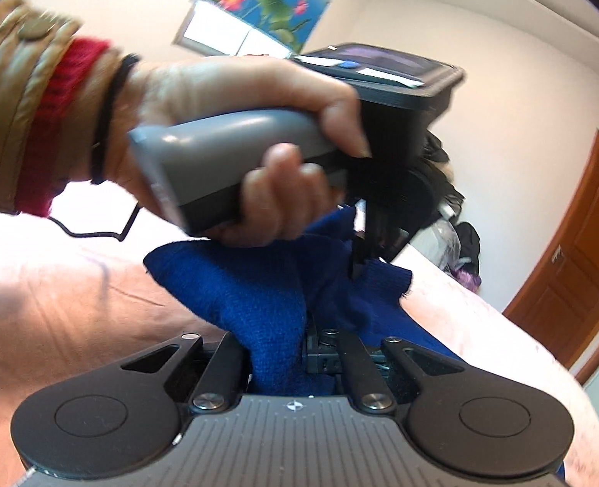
> Which would the camera see as farther away: the spot at <220, 41> or the spot at <405, 14>? Use a full sentence.
Of the spot at <220, 41> and the spot at <405, 14>, the camera is farther from the spot at <405, 14>.
> Which would the camera see as farther away: the spot at <416, 109> or the spot at <499, 73>? Use a full sentence.
Of the spot at <416, 109> and the spot at <499, 73>, the camera is farther from the spot at <499, 73>.
> Which would the camera see as farther away: the spot at <436, 288> or the spot at <54, 260>? Use a full sentence.
Of the spot at <436, 288> and the spot at <54, 260>, the camera is farther from the spot at <436, 288>.
> I'd like to know the distance between the spot at <54, 260> and the spot at <436, 288>. [millimeters] Use a full sentence.
The actual distance between the spot at <54, 260> and the spot at <436, 288> is close to 565 mm.
> Distance of the spot at <118, 309> from the lens in millimeters? Use a full sentence.
The spot at <118, 309> has a depth from the camera of 158 mm.
> distance the spot at <220, 41> and the spot at <405, 14>
[millimeters] Use a full sentence.
distance from the spot at <220, 41> to the spot at <405, 14> is roughly 1886 mm
> If you measured straight from the spot at <499, 73> to the spot at <118, 309> with a ruler, what would you get in millimeters? Use a full sentence.
The distance of the spot at <499, 73> from the spot at <118, 309> is about 2845 mm.
